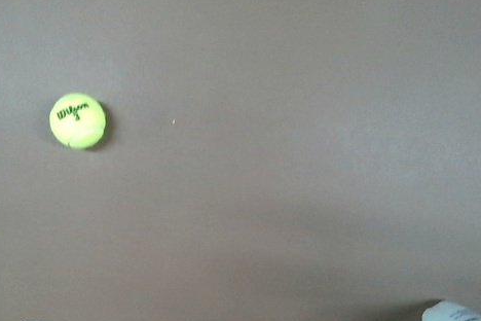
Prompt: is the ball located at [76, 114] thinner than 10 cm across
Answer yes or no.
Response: Yes.

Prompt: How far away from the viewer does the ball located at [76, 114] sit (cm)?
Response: 48.2 cm.

